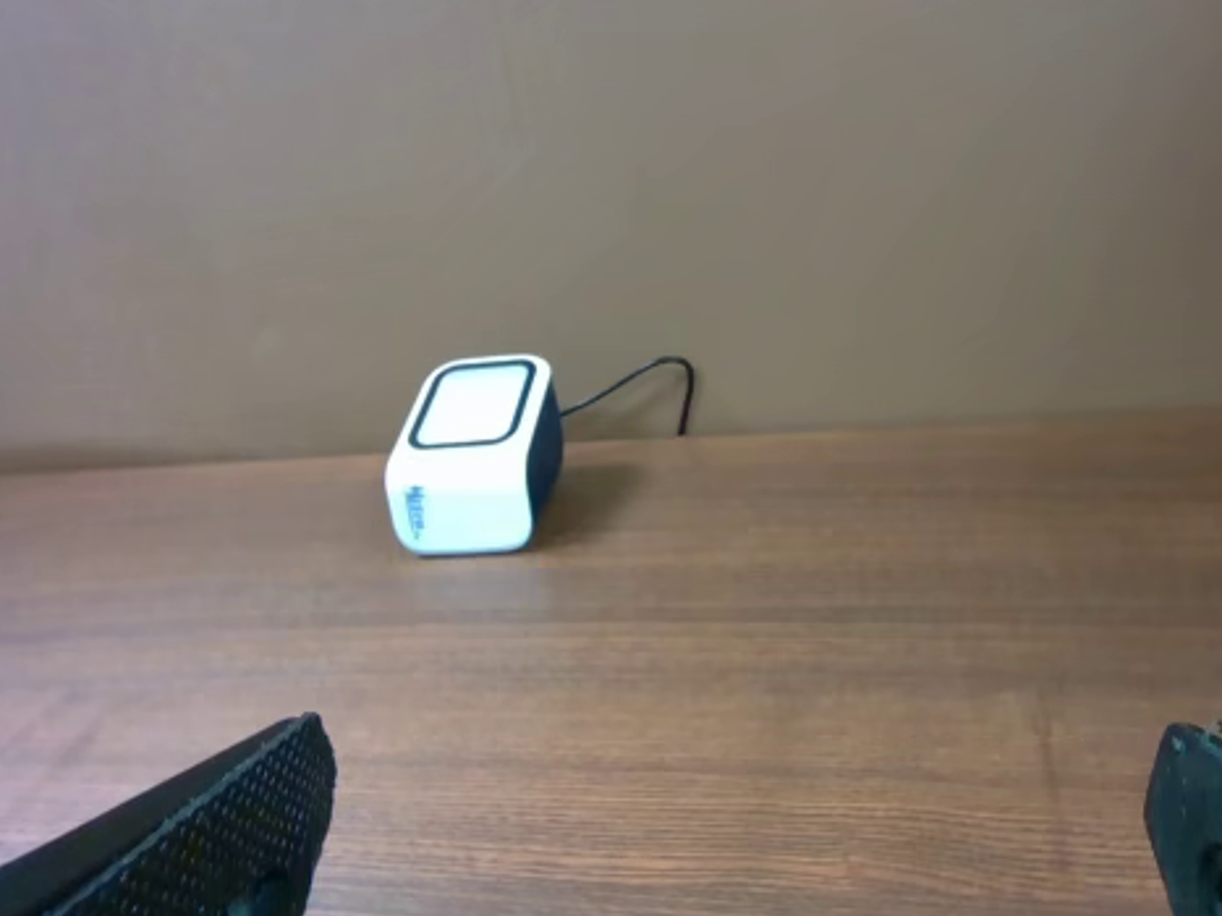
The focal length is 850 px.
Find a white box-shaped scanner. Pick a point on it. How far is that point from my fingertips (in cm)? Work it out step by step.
Where the fingertips would meet: pixel (738, 761), depth ~ 9.5 cm
White box-shaped scanner: pixel (477, 451), depth ~ 50.2 cm
Ahead = object depth - fingertip depth = 50.2 - 9.5 = 40.7 cm
Right of the fingertips ~ -15.5 cm
Down from the fingertips ~ -3.4 cm
Total distance = sqrt(ahead**2 + right**2 + down**2) = sqrt(40.7**2 + (-15.5)**2 + (-3.4)**2) = 43.7 cm
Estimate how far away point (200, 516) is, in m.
0.608
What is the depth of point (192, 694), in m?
0.421
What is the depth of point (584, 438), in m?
0.660
